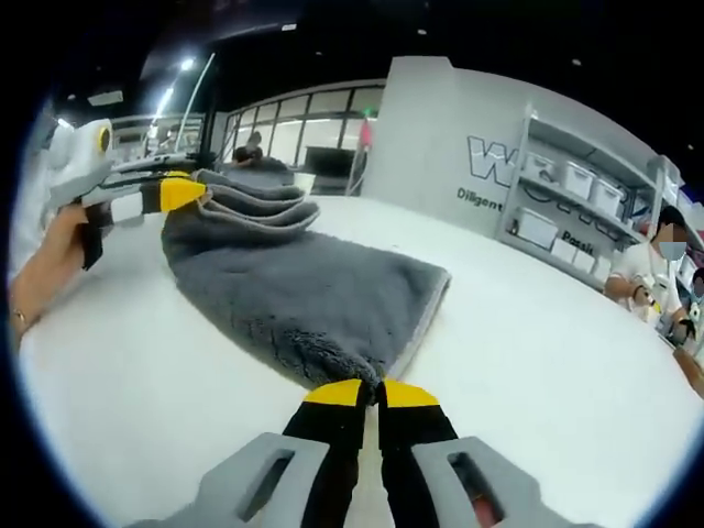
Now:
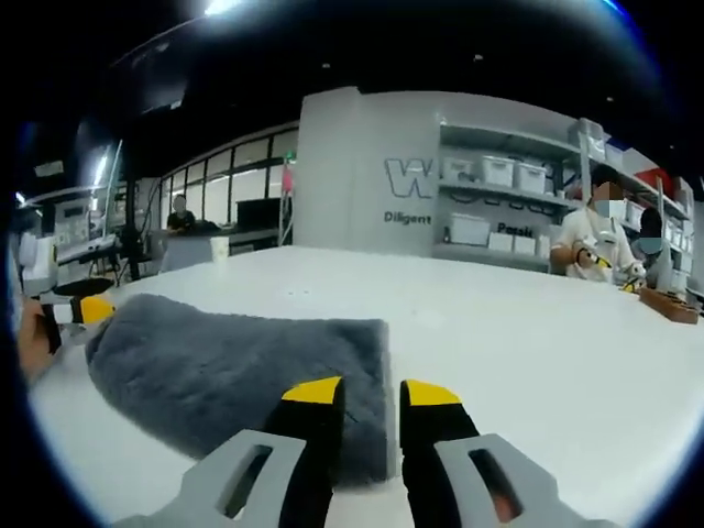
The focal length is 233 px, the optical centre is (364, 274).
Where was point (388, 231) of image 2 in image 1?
[459, 207]
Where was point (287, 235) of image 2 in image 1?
[356, 188]
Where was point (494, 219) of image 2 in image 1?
[562, 226]
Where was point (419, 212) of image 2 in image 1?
[492, 198]
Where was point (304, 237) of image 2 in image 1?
[374, 192]
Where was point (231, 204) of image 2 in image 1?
[300, 147]
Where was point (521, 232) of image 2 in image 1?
[583, 247]
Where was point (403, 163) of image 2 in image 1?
[485, 145]
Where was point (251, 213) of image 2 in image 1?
[320, 160]
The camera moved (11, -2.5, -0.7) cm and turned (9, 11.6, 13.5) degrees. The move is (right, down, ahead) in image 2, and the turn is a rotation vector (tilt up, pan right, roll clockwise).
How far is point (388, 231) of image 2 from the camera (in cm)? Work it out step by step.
Match in image 1: (459, 207)
Lens distortion: too large to triangulate
Depth by eye ≈ 263.3 cm
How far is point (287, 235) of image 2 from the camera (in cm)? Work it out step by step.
Match in image 1: (356, 188)
Lens distortion: small
With the camera's turn undone = (356, 188) rotated by (-9, -11.6, -13.5) degrees = (294, 235)
Parallax in x = 294 − 287 = 7 px, too small to triangulate
Depth by eye ≈ 275.7 cm
